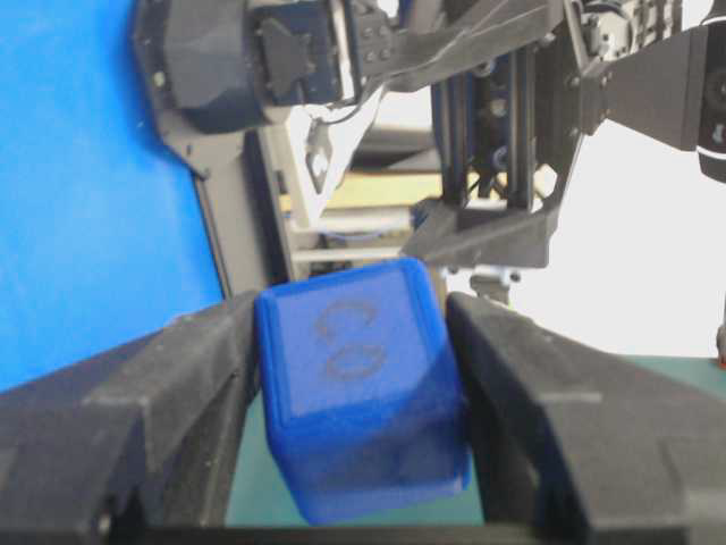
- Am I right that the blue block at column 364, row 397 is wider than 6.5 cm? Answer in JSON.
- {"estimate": false}
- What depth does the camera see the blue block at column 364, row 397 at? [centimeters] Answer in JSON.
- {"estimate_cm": 13.4}
